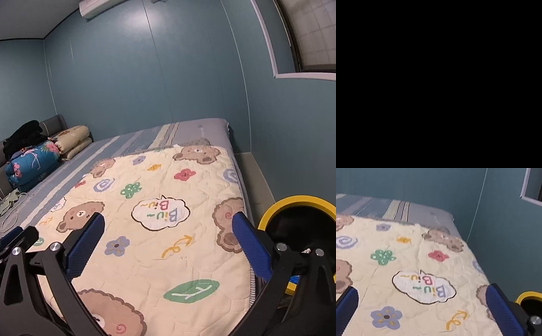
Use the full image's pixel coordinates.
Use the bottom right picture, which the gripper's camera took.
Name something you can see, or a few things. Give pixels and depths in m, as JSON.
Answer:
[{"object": "cream bear-print quilt", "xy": [375, 281], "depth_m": 0.450}]

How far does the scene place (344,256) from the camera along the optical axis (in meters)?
0.504

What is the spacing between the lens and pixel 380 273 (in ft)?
1.600

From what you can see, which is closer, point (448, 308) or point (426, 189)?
point (448, 308)

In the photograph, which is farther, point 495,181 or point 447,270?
point 495,181

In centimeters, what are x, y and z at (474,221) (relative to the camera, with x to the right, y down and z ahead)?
(42.9, -36.6, 187.9)

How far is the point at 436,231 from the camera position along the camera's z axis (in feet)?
2.855

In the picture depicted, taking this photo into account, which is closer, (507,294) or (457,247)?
(457,247)

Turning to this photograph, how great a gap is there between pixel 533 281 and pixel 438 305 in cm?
64.1

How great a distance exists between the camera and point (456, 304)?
44.7cm

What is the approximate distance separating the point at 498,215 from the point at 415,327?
4.017 ft

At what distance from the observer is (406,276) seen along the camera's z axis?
508 mm

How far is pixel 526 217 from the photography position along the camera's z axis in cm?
91.9

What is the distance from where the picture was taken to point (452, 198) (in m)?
1.764

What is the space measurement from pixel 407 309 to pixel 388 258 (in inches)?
9.57

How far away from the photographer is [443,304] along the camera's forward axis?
43.7 cm

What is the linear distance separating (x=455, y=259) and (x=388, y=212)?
82.2cm

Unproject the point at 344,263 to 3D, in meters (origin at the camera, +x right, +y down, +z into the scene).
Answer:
(-0.320, 0.044, 0.476)
